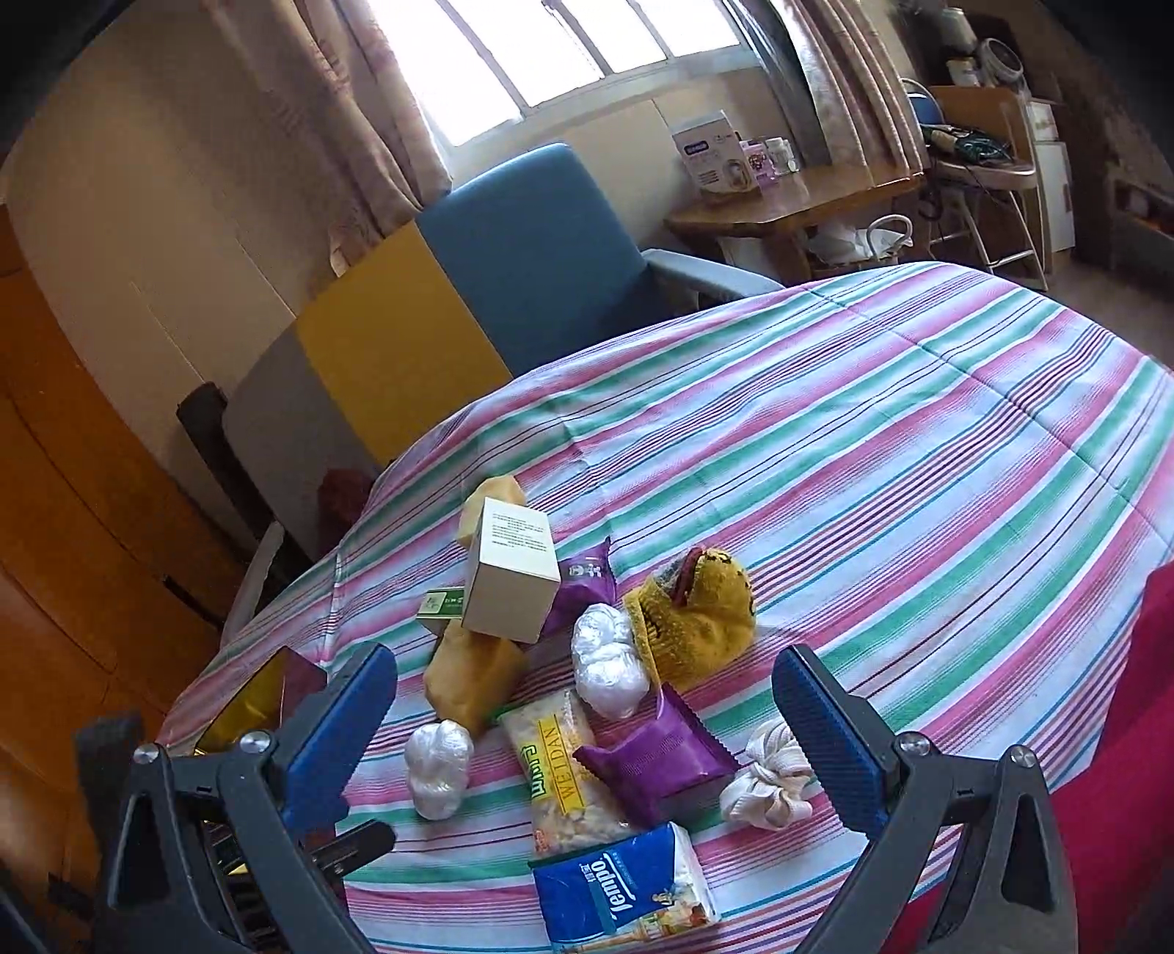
Query: Were the two exactly the same model, which would appear bigger in this gripper's view, the blue tissue pack or the yellow knit hat?
A. the yellow knit hat B. the blue tissue pack
Result: B.
Query: Which side edge, right or left, could the white scrunchie reach with the shorter sideways trip?
A. right B. left
Result: A.
Query: Leaving out the nearer of the blue tissue pack and the yellow knit hat to the camera, is the blue tissue pack the one left?
A. yes B. no
Result: B.
Query: Reading the picture as a north-up map, is the blue tissue pack further north than the yellow knit hat?
A. yes B. no
Result: B.
